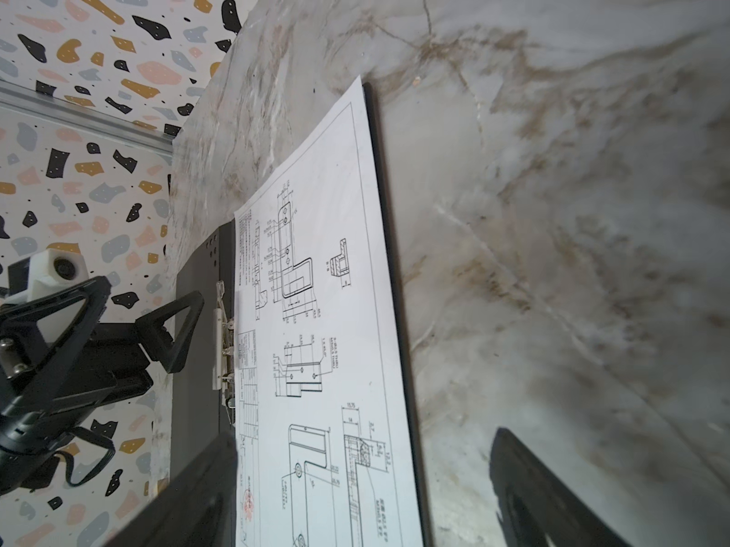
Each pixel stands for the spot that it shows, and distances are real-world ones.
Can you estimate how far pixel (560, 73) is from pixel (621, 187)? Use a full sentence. The distance from pixel (621, 187) to pixel (560, 73) is 1.8 in.
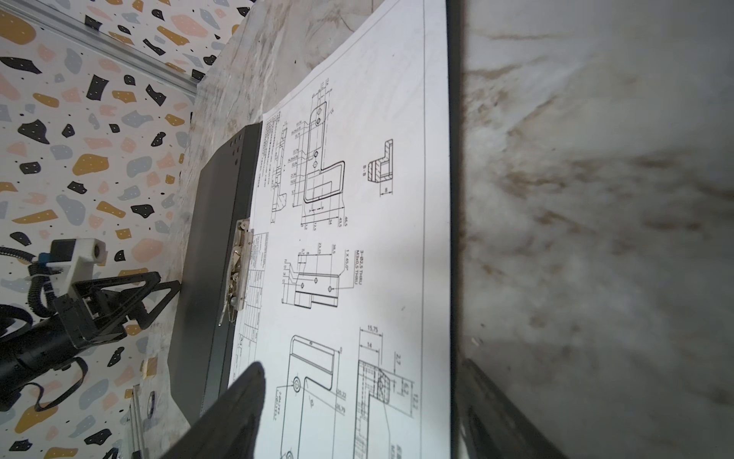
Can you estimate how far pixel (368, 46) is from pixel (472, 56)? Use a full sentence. The distance from pixel (472, 56) to pixel (368, 46) is 3.2 in.
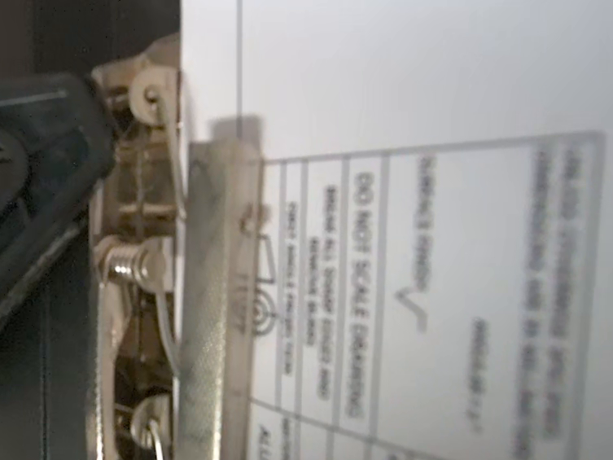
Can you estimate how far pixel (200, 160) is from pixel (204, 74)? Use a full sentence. The distance from pixel (204, 74) to pixel (200, 160) is 0.5 in.
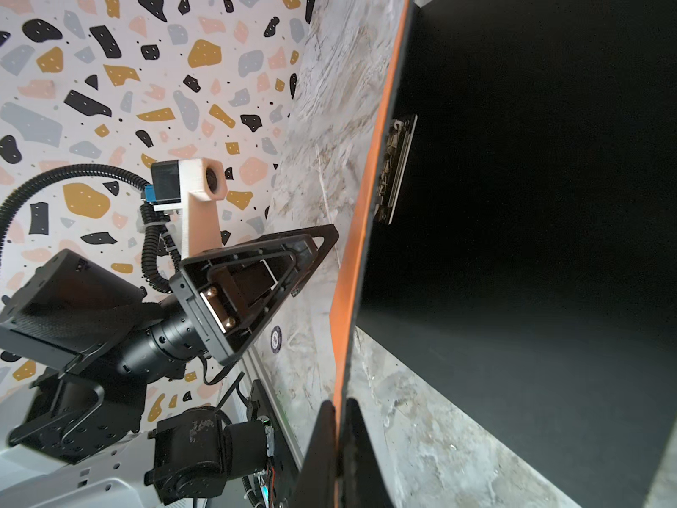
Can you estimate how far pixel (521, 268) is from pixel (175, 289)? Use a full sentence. The distance from pixel (175, 289) to pixel (521, 268) is 8.6 in.
